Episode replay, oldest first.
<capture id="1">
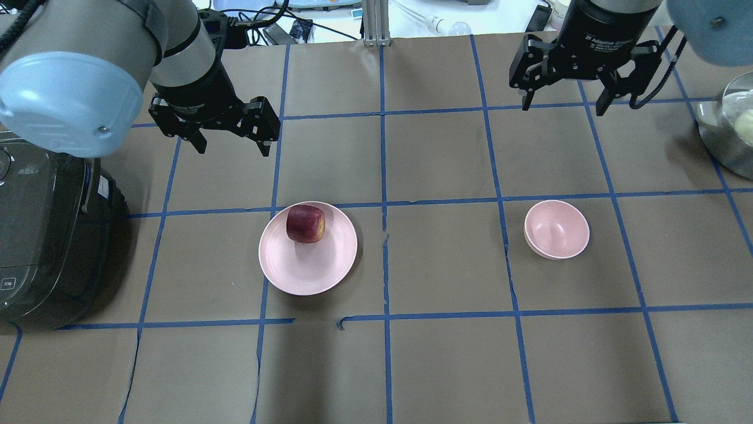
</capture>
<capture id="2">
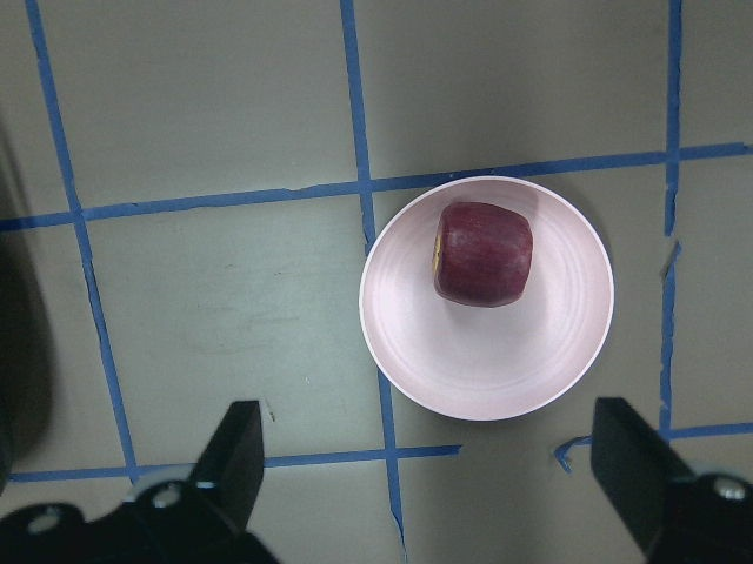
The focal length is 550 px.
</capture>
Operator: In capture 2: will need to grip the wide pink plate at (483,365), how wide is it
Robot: Around 19.8cm.
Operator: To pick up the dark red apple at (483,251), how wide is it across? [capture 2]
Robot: Around 6.5cm.
